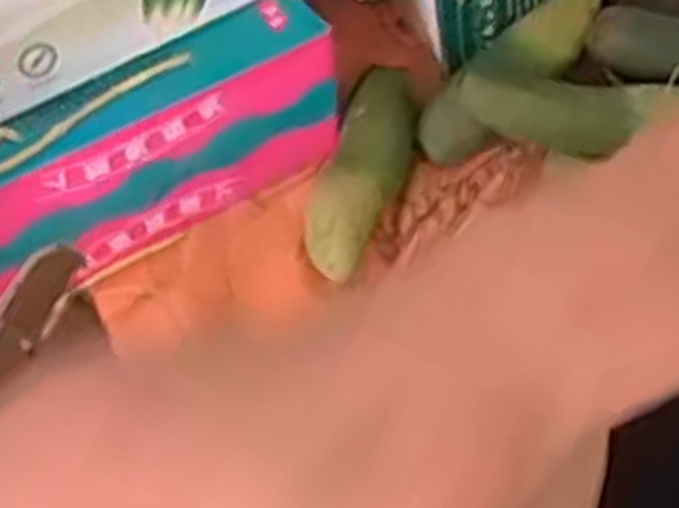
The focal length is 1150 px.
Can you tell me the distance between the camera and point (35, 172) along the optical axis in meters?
0.790

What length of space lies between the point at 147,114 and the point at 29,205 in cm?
10.5

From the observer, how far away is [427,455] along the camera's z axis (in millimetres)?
186

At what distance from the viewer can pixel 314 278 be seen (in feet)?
2.861

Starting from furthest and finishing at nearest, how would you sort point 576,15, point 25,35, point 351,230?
point 576,15 > point 351,230 > point 25,35

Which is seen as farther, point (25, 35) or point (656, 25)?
point (656, 25)

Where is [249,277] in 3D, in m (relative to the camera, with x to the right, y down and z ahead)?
(-0.067, 0.017, 0.865)

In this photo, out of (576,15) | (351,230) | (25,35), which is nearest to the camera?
(25,35)

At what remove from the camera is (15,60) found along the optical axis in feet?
2.554

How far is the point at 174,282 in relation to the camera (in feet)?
2.951

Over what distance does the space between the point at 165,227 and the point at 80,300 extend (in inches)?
21.65

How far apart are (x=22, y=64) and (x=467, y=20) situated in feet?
1.183

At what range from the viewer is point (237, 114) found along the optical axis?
848mm

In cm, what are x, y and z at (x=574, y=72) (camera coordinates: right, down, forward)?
(19.1, -14.8, 92.5)

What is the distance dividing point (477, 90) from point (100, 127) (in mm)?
281

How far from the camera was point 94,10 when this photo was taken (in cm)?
78.6

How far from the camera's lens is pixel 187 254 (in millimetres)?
899

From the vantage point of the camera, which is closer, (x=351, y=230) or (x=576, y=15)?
(x=351, y=230)

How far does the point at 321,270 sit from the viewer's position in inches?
33.71

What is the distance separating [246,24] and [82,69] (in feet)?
0.407

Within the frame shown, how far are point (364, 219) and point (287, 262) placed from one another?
2.70 inches

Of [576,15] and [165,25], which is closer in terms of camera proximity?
[165,25]

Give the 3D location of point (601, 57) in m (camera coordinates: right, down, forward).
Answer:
(0.210, -0.158, 0.913)
